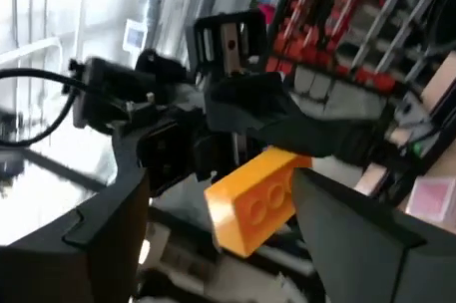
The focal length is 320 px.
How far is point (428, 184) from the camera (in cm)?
49.7
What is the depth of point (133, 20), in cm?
416.0
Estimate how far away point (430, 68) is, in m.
1.802
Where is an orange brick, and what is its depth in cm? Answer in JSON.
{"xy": [248, 198], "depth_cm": 15.1}
